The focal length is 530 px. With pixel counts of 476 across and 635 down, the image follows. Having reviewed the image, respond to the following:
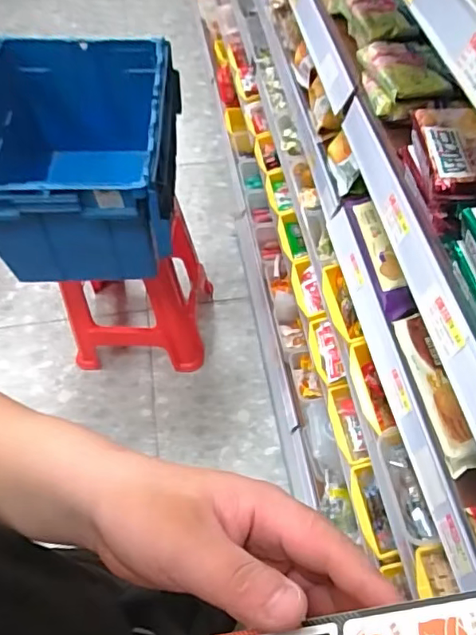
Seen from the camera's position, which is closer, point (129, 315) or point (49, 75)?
point (49, 75)

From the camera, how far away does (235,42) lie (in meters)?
2.10

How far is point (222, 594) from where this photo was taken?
20.3cm

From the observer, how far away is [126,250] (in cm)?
131.2

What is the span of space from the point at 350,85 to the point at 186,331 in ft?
3.58

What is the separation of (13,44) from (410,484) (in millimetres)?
1491

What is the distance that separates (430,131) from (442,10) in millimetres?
101

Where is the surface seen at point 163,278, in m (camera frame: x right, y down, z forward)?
(-0.222, -0.109, 1.766)

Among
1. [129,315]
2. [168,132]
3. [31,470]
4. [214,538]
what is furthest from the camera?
[129,315]

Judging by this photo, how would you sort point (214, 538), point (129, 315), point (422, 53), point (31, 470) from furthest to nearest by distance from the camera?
point (129, 315) > point (422, 53) > point (31, 470) > point (214, 538)

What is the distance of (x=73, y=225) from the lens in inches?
49.07

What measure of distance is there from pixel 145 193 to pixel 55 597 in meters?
0.96

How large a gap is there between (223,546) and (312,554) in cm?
4.1

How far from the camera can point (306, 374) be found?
4.916 ft

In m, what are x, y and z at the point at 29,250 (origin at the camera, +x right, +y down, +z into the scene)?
(-0.449, -0.135, 1.308)

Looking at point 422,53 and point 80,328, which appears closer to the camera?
point 422,53

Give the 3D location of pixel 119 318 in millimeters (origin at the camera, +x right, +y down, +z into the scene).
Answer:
(-411, 22, 2022)

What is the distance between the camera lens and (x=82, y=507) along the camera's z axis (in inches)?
10.48

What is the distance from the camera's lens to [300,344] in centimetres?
155.4

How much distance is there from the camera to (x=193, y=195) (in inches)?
98.23

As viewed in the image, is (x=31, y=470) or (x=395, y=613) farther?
(x=31, y=470)

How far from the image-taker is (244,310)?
195.0 centimetres

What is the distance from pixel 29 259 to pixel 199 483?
3.895 feet
